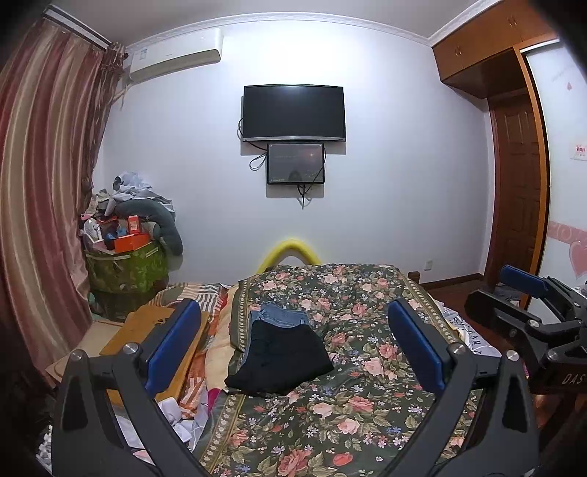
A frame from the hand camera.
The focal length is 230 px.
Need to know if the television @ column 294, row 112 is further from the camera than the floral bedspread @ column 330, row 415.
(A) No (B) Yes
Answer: B
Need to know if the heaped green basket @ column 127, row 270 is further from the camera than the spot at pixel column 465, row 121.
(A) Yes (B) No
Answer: B
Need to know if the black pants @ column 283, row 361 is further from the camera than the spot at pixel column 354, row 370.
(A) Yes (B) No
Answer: A
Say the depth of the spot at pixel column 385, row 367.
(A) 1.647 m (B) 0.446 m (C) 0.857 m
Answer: B
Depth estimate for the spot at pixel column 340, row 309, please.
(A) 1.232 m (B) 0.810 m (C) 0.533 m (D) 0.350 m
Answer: B
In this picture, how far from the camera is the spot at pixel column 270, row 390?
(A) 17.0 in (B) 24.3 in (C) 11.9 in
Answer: A
